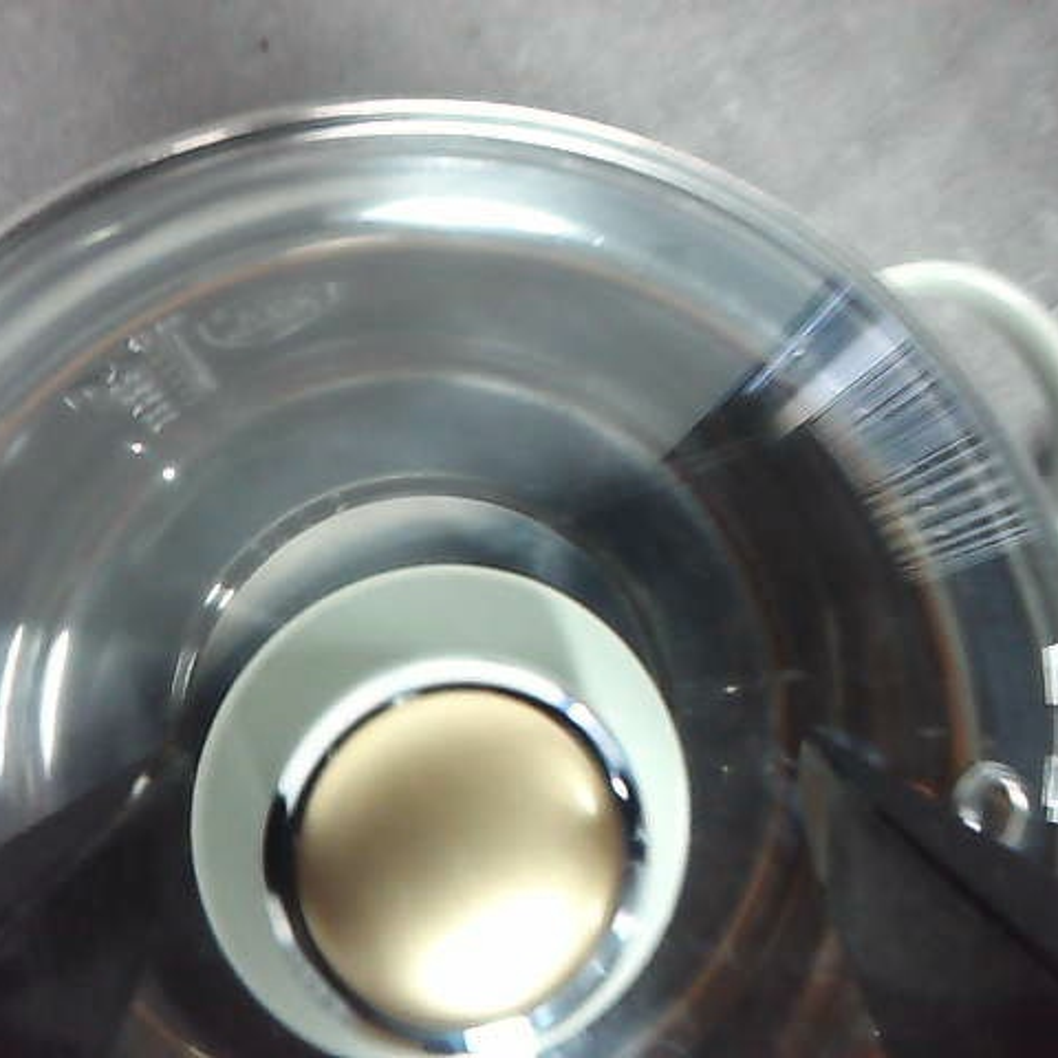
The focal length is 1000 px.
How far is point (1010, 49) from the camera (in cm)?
35.8
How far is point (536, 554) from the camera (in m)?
0.279
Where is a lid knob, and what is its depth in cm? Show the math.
Location: (448, 847)
Edges: (336, 979), (578, 737)
Size in the image = √((578 − 336)² + (979 − 737)²) = 342 px
Actual size ≈ 3.9 cm
Distance from the camera = focal length × actual size / size in the image = 1000 × 3.9 / 342 = 11.4 cm
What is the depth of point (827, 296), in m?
0.188
